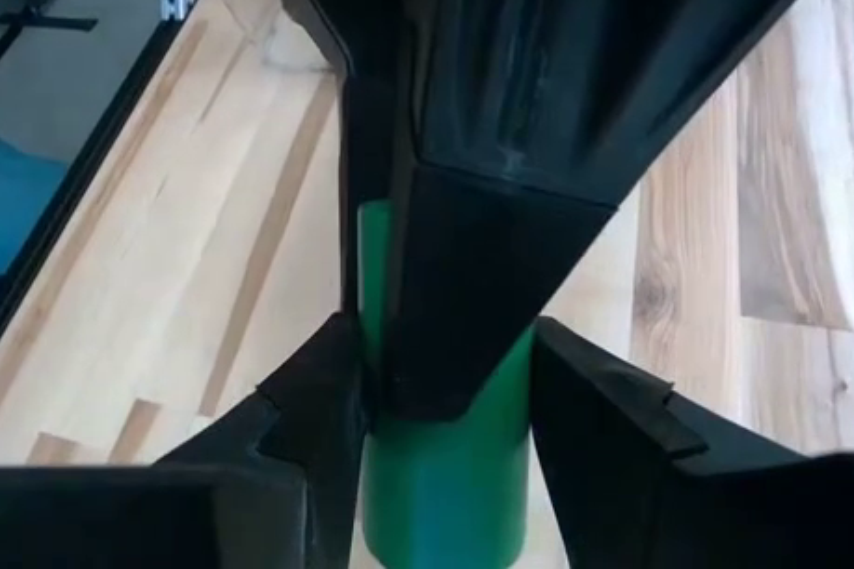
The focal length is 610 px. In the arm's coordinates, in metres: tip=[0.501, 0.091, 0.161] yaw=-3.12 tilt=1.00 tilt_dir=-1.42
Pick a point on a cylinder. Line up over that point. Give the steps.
Cylinder: pixel (447, 486)
Spot straight below the gripper: (451, 342)
Error right in the picture ≈ -0.003 m
Error up in the picture ≈ -0.025 m
Picture right, in the arm's axes = (cos(yaw), sin(yaw)) = (cos(-3.12), sin(-3.12)) = (-1.000, -0.022)
Picture up, in the arm's axes = (-sin(yaw), cos(yaw)) = (0.022, -1.000)
Move = error right × picture right + error up × picture up = -0.003 × (-1.000, -0.022) + (-0.025) × (0.022, -1.000) = (0.002, 0.025) m
Target = tip + move = (0.501, 0.091) + (0.002, 0.025) = (0.503, 0.116) m
Distance to move = √(0.002² + 0.025²) = 0.025 m
Lined up before moving (within 0.02 m)? 0.025 ≥ 0.02, so no
